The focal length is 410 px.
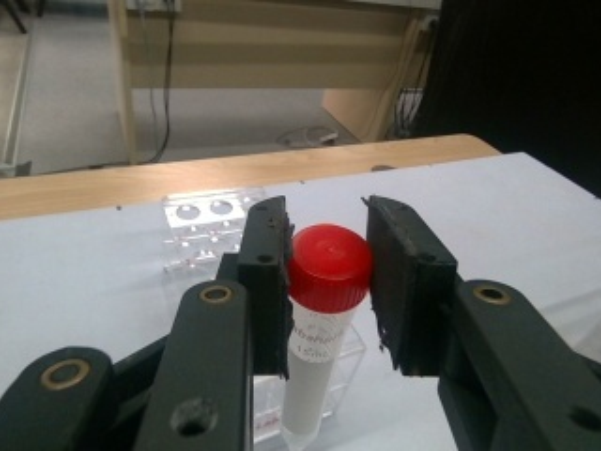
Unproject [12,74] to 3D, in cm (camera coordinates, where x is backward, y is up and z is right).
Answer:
(-216.0, 83.0, -158.0)

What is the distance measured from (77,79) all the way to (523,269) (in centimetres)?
250.8

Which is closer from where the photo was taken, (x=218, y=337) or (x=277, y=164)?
(x=218, y=337)

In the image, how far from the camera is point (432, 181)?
531 millimetres

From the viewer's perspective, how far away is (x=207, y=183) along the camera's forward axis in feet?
1.551

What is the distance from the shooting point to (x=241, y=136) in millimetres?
2007

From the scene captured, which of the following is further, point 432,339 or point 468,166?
point 468,166

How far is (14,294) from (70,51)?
285.9 cm

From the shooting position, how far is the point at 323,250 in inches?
3.73

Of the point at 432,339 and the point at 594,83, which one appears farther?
the point at 594,83

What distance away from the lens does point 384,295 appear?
89 mm

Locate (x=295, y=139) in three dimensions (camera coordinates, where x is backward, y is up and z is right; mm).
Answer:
(-2067, 432, -25)

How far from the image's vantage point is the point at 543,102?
1.222 m

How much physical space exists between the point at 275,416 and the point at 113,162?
65.73 inches

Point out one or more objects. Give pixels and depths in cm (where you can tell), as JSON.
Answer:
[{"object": "clear rack", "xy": [201, 215]}, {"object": "tube", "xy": [325, 273], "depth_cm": 8.9}]

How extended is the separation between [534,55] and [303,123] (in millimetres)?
1221

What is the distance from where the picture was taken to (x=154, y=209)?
1.283 ft

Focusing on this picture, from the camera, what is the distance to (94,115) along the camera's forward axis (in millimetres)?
1957
